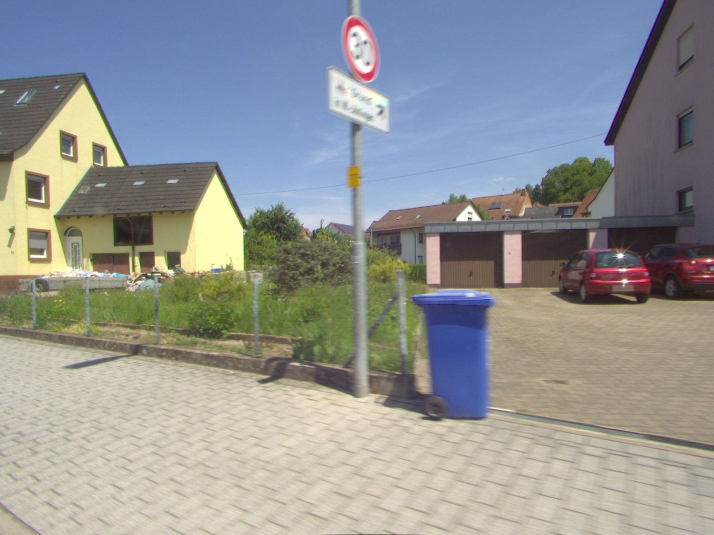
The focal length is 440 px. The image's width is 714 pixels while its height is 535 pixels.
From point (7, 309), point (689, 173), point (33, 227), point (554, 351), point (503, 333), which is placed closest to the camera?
point (554, 351)

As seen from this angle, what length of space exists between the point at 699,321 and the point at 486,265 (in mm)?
9034

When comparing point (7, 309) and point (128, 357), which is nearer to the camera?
point (128, 357)

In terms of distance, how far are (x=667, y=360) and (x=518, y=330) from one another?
2.65 meters

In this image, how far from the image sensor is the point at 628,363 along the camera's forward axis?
218 inches

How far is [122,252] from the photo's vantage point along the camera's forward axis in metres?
24.6

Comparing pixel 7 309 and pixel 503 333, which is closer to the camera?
pixel 503 333

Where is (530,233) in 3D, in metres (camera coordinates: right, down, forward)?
(6.75, -1.27, 16.85)

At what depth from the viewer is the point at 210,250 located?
2514 centimetres

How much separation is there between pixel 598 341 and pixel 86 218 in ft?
86.3

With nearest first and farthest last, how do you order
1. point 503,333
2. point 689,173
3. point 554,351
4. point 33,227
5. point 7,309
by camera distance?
point 554,351 < point 503,333 < point 7,309 < point 689,173 < point 33,227

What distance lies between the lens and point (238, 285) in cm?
1146

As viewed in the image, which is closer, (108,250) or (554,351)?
(554,351)

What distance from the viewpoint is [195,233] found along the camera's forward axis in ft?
77.8

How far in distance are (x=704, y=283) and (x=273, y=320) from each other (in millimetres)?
11156

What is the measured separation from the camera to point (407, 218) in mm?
60953

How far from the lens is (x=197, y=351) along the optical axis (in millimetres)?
6193

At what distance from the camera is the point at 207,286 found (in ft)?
36.5

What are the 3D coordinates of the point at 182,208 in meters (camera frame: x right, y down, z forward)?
(-9.08, -2.93, 23.21)

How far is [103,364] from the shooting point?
20.7 feet

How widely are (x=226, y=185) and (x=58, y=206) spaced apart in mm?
8926

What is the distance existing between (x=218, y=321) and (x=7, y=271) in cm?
2062

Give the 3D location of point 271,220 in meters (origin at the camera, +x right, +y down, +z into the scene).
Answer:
(-12.87, -6.84, 66.38)
